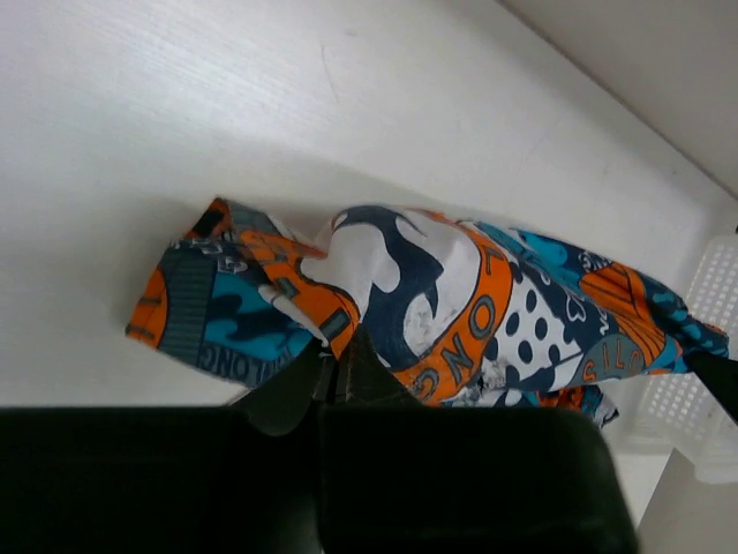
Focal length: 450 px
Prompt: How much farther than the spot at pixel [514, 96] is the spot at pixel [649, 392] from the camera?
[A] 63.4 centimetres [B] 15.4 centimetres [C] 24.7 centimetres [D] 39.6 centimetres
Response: C

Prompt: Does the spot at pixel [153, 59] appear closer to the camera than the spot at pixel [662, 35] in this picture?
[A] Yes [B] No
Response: A

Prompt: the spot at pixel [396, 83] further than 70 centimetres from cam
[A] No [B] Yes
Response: A

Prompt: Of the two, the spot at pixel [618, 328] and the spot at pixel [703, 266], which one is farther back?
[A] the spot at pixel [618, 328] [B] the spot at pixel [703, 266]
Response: B

